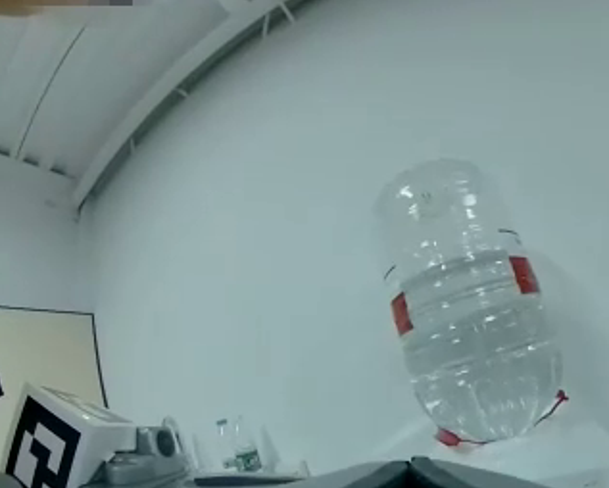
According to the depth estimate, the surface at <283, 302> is 84.6 cm from the camera.
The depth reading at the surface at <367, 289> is 70.3 cm.
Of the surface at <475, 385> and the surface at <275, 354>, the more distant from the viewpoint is the surface at <275, 354>.
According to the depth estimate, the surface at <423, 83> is 80.6 cm from the camera.
